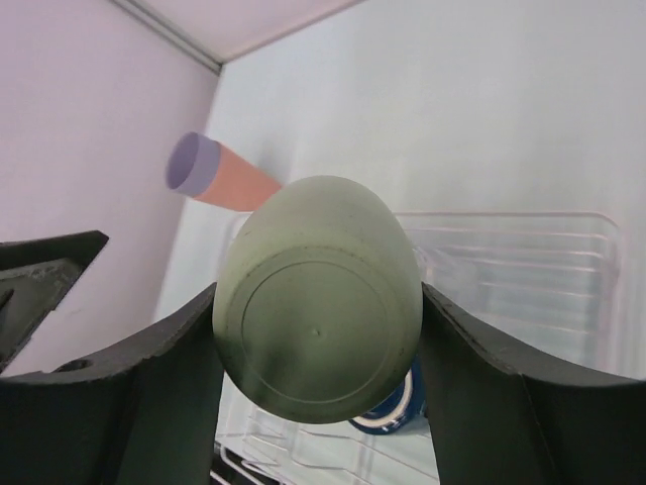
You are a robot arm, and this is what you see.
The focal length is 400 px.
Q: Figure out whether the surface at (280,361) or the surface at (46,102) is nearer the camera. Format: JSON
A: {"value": "surface at (280,361)"}
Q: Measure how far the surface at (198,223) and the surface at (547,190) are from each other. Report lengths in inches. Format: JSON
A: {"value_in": 23.7}
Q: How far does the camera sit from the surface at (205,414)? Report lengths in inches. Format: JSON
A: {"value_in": 4.2}
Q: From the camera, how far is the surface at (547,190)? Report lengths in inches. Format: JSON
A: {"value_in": 14.5}
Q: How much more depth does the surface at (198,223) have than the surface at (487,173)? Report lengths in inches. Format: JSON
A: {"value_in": 13.7}
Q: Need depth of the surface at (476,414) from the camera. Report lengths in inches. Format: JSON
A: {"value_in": 3.1}
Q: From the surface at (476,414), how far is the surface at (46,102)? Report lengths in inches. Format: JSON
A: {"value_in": 33.2}
